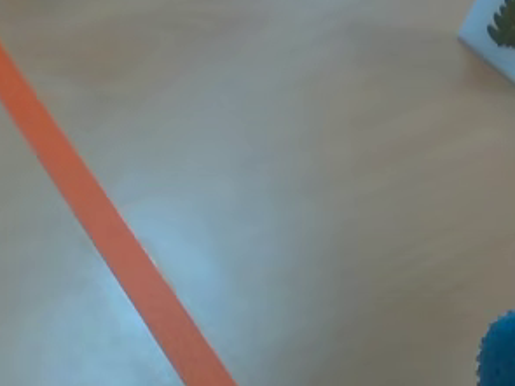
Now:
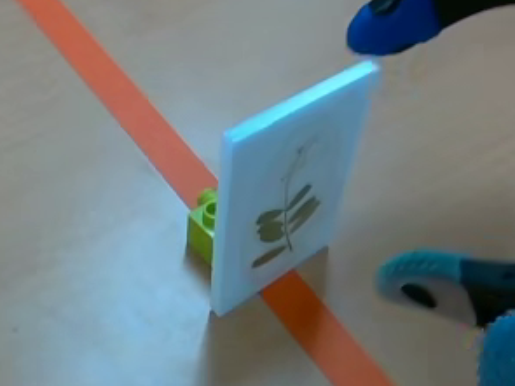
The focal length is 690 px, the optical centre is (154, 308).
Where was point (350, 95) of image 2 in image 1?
moved
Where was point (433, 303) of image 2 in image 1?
moved
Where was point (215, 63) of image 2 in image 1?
[161, 149]
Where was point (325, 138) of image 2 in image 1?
moved
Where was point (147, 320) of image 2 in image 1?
out of view
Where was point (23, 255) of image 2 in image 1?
out of view
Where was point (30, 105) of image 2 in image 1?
out of view
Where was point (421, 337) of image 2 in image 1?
out of view
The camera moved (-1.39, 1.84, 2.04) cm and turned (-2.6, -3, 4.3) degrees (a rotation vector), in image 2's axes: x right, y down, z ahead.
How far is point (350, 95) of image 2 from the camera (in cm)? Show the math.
In image 1: it moved, so can't triangulate
Depth by eye ≈ 20.8 cm
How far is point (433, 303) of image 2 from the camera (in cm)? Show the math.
In image 1: it moved, so can't triangulate
Depth by eye ≈ 18.9 cm
